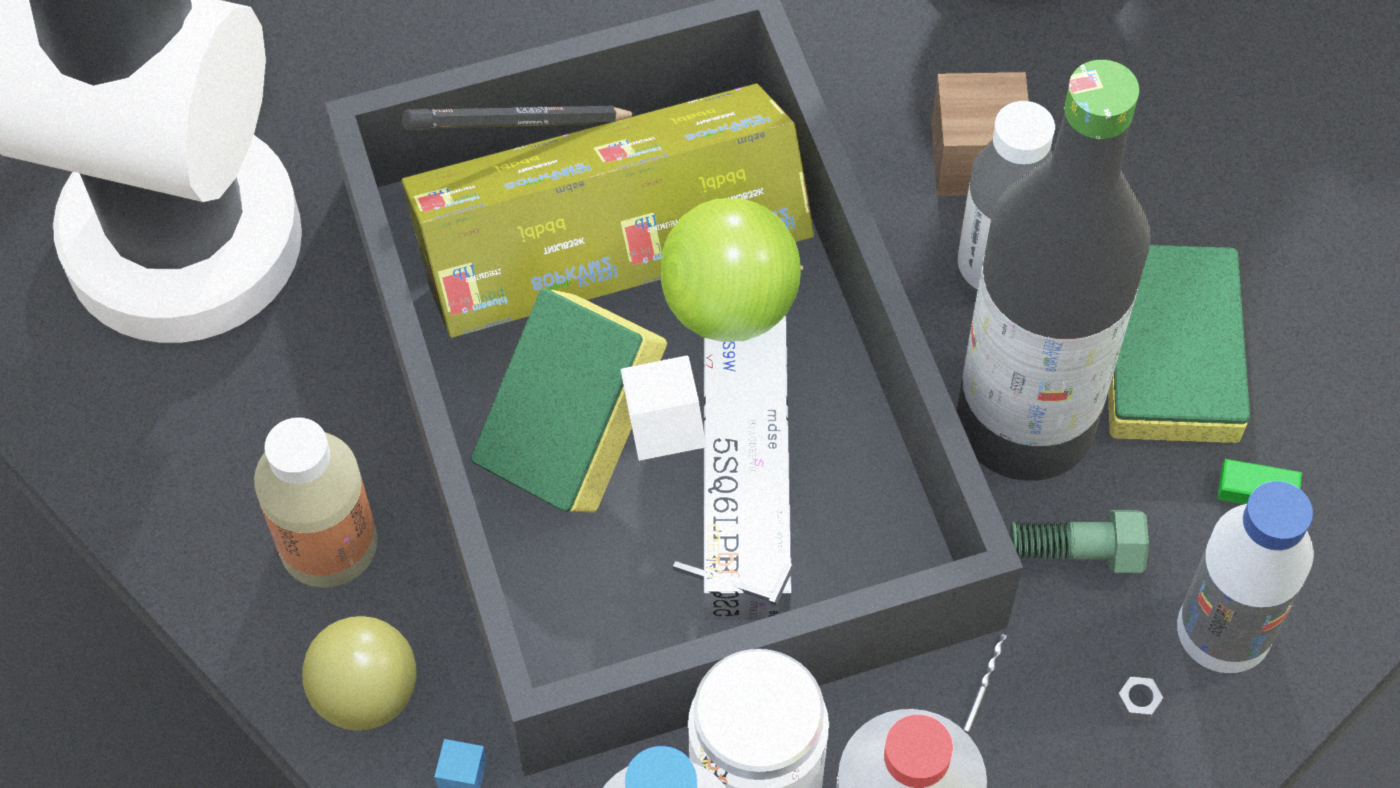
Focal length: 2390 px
sensor-to-cube located at (663, 408) distance ... 1.20 m
true distance the jar located at (759, 722) to the cube located at (663, 408) ... 0.19 m
measured depth of the jar located at (759, 722) ... 1.08 m
the bottle located at (315, 504) observed depth ... 1.18 m
